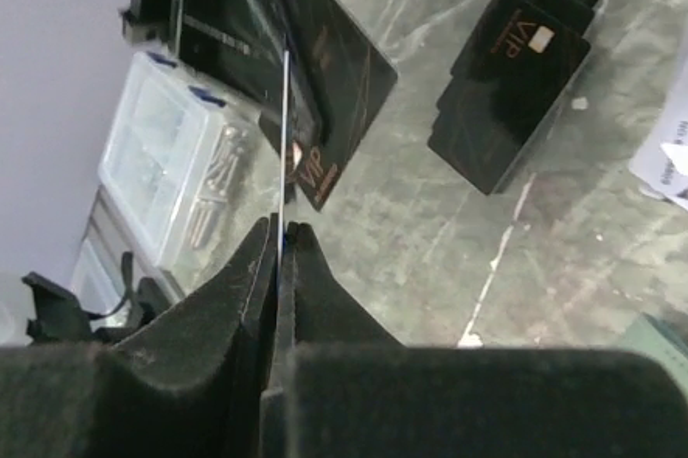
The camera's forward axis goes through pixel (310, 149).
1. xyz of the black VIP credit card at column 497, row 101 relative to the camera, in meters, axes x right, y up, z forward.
(0.092, 0.023, 0.331)
